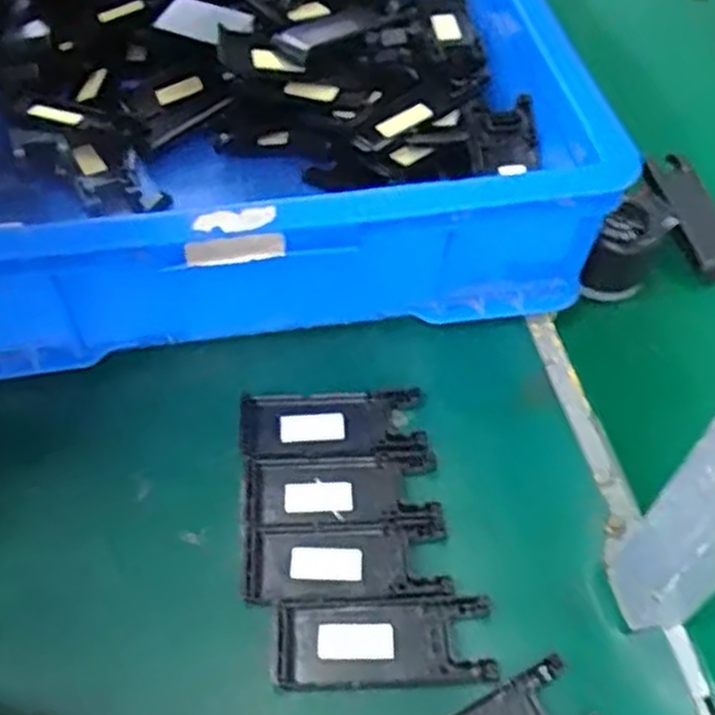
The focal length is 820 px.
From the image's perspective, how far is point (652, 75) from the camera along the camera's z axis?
0.965 meters

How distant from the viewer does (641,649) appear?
1.351ft

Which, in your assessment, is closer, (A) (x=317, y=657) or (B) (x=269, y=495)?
(A) (x=317, y=657)

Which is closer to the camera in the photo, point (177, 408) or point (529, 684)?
point (529, 684)

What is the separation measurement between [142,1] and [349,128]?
0.220 m

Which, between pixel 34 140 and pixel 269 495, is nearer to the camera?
pixel 269 495

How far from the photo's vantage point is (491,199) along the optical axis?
42.5cm

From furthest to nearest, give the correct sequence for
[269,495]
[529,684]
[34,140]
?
1. [34,140]
2. [269,495]
3. [529,684]

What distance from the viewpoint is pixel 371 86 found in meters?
0.571

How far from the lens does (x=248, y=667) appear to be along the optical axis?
0.396 meters

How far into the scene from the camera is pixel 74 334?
475 millimetres

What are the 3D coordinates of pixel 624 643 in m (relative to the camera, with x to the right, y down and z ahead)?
(0.129, 0.137, 0.413)

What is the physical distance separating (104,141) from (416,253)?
278mm

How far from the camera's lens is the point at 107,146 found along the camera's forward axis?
1.947 feet

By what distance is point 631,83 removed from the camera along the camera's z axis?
100.4 cm

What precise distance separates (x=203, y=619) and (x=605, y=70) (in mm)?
880

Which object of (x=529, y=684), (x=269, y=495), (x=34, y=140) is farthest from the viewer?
(x=34, y=140)

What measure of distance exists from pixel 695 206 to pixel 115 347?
406 mm

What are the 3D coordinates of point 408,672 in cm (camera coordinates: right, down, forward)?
(2.4, 14.7, 39.9)

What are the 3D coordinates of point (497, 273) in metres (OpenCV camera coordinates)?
(0.085, -0.052, 0.498)

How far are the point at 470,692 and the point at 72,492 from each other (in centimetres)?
22.8

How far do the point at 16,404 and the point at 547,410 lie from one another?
0.313 meters

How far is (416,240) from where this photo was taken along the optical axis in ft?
1.458
